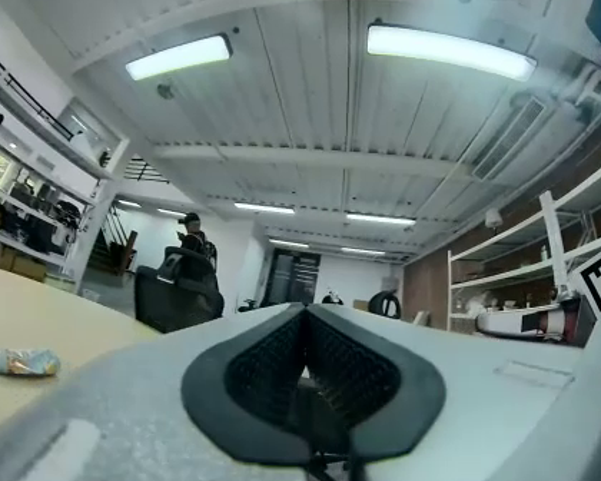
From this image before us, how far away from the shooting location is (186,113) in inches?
90.15

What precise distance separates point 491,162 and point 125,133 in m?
4.967

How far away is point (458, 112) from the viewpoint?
159.1 centimetres

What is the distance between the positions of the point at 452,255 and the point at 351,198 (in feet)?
8.396

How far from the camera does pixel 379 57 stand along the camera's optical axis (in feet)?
4.214

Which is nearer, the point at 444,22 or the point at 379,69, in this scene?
the point at 444,22

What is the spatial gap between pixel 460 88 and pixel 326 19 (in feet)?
4.302

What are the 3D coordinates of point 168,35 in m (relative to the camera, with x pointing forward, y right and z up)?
(1.208, -1.237, 1.790)

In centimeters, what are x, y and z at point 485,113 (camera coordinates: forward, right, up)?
(149.8, 187.3, 116.7)

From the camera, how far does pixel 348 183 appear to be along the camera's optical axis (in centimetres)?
336.4

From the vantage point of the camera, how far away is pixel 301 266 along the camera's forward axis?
6224mm

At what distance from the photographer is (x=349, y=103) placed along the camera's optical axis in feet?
5.982

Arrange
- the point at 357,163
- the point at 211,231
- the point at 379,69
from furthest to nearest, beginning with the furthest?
the point at 211,231, the point at 357,163, the point at 379,69

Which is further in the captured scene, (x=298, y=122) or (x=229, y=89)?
(x=298, y=122)

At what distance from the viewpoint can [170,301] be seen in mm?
890

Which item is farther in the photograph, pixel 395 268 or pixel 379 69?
pixel 395 268

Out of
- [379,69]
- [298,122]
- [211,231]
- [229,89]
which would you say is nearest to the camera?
[379,69]

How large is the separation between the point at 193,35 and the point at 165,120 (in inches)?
62.49

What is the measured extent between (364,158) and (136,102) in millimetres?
3194

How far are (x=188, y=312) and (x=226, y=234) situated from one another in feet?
15.434

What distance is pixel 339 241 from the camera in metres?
5.674

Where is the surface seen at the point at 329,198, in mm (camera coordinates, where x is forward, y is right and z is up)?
(3969, 556, 787)

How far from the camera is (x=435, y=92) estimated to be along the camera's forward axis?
1.462m
